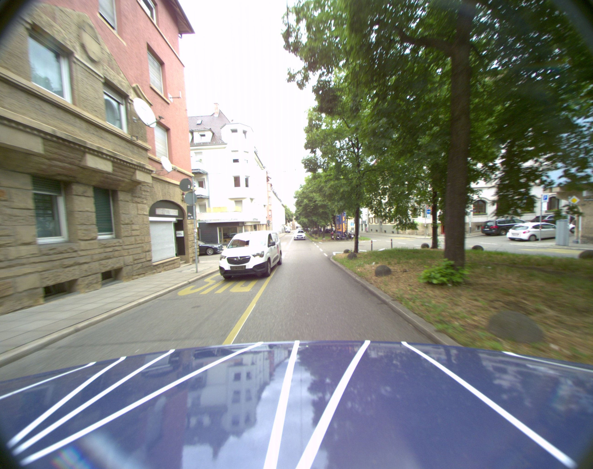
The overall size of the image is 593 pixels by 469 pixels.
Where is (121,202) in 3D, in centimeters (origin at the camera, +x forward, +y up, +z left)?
(760, 124, 642)

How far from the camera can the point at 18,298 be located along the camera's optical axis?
4716mm

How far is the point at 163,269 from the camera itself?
32.0ft

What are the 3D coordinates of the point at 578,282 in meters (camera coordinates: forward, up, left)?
(4.78, -1.03, -6.44)

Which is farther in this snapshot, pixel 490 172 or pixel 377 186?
pixel 377 186

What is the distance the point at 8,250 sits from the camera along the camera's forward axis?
15.0 ft

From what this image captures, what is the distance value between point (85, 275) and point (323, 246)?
17713mm

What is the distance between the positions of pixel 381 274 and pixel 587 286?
4069 millimetres

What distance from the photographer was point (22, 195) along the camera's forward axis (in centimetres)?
486

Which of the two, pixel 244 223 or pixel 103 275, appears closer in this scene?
pixel 103 275

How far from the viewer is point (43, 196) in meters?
5.47

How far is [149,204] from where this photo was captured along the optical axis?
9089 mm

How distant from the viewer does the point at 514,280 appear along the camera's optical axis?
488cm

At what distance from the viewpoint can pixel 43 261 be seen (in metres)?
5.21

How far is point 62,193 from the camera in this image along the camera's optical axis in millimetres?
5826

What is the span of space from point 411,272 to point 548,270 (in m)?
3.36

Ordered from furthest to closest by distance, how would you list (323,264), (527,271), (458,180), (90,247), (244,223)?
(244,223)
(323,264)
(90,247)
(527,271)
(458,180)

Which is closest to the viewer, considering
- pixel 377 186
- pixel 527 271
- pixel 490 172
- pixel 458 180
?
pixel 458 180

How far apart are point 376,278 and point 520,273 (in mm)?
3470

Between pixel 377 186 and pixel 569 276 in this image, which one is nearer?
pixel 569 276

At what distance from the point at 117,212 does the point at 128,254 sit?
1613 mm

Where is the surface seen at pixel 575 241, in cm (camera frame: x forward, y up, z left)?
(1428, -35, -1904)

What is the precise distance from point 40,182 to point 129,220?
278 centimetres
